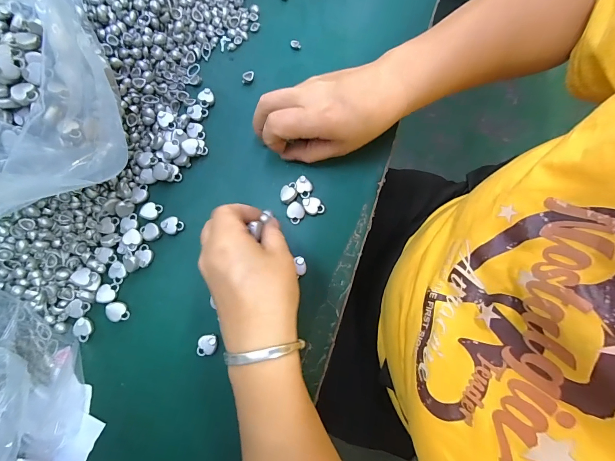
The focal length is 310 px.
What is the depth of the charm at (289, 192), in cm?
29.1
